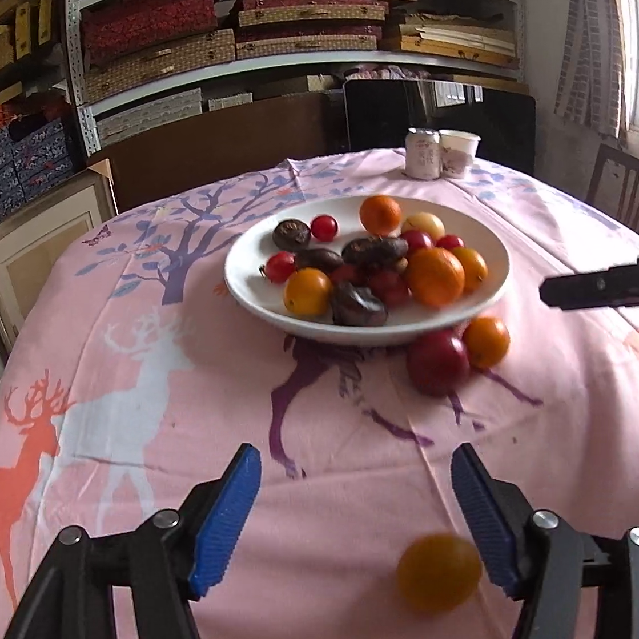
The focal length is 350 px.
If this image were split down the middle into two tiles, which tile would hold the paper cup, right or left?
right
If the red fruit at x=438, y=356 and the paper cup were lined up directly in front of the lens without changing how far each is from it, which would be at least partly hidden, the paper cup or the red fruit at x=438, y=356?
the paper cup
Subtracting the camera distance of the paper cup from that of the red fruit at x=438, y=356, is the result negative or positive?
negative
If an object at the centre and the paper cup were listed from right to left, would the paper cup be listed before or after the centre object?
before
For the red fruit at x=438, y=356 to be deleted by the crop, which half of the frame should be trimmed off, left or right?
right
